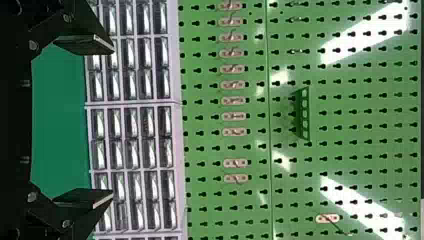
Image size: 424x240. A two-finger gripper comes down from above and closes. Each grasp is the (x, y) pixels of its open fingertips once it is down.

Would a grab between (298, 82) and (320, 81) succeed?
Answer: No

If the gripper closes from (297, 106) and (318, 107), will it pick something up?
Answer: Yes

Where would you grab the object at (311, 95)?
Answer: [[296, 108], [316, 97]]

